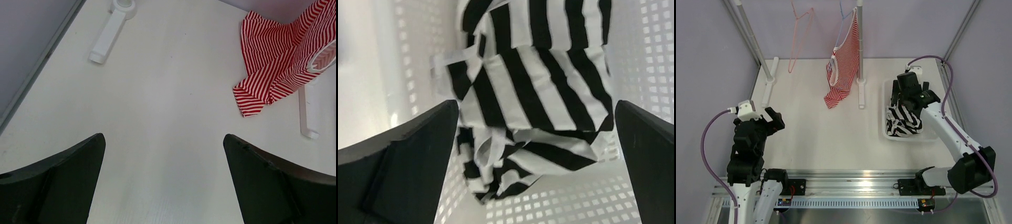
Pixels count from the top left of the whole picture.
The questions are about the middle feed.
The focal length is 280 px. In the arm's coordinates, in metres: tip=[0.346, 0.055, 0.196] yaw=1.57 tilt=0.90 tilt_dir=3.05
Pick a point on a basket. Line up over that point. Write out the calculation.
Basket: pixel (650, 5)
Where the gripper would land: (523, 95)
Offset right in the picture ≈ 0.132 m
Offset up in the picture ≈ 0.090 m
Picture right, in the arm's axes = (cos(yaw), sin(yaw)) = (cos(1.57), sin(1.57)) = (0.001, 1.000)
Picture up, in the arm's axes = (-sin(yaw), cos(yaw)) = (-1.000, 0.001)
Move = offset right * picture right + offset up * picture up = 0.132 * (0.001, 1.000) + 0.090 * (-1.000, 0.001) = (-0.090, 0.132) m
Goal = tip + move = (0.346, 0.055) + (-0.090, 0.132) = (0.256, 0.187) m
Distance to move = sqrt((-0.090)^2 + 0.132^2) = 0.160 m
Lined up to begin with (within 0.02 m)? 0.160 >= 0.02, so no
